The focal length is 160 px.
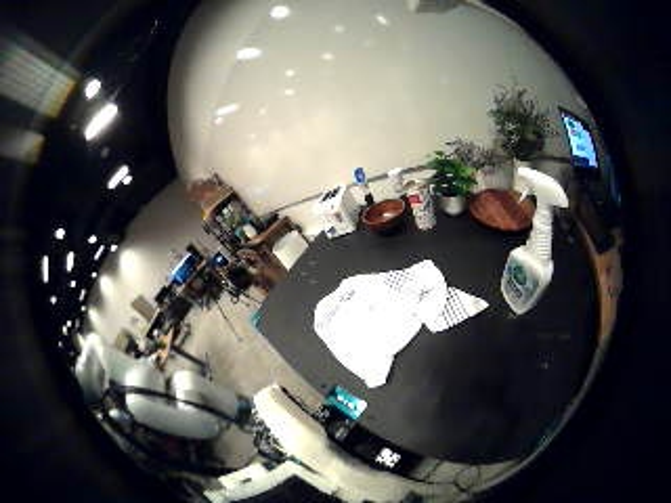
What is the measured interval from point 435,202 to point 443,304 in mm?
531

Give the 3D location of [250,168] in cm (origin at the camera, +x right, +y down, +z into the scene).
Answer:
(-84.8, -82.0, 141.7)

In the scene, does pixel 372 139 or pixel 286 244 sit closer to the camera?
pixel 372 139

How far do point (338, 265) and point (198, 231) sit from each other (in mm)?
6023

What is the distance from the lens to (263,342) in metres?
1.581

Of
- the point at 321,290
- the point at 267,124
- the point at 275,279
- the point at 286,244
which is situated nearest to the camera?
the point at 321,290

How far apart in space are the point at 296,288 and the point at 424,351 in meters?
0.542

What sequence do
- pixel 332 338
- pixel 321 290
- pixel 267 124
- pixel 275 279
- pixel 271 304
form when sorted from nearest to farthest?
pixel 332 338 → pixel 321 290 → pixel 271 304 → pixel 267 124 → pixel 275 279

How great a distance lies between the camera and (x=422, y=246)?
49.8cm

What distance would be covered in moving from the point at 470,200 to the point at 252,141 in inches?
61.52

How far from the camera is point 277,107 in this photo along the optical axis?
78.4cm

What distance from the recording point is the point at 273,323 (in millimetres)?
577

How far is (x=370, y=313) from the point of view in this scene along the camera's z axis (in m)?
0.405

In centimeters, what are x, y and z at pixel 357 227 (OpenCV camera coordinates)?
(12.4, -10.9, 81.2)

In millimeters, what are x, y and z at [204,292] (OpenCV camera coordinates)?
(-3550, 1208, 3550)

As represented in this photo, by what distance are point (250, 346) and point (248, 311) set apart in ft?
2.417

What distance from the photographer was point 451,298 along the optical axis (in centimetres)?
30.1

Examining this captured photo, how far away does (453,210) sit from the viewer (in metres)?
0.490

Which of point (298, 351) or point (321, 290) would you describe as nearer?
point (298, 351)

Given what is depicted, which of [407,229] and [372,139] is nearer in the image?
[407,229]

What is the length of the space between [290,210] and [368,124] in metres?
1.135

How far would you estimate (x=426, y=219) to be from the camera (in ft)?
1.684

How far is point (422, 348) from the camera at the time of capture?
281 millimetres
